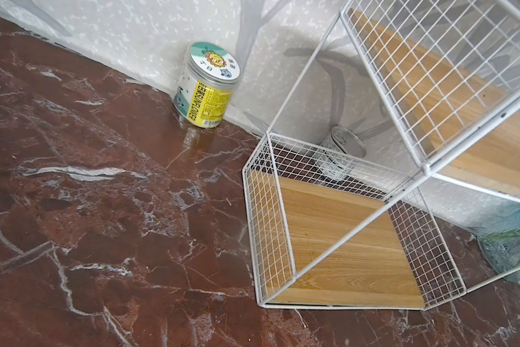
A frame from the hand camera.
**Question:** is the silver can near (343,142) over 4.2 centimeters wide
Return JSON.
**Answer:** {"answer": true}

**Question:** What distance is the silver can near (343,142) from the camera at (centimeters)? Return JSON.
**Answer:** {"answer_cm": 53.0}

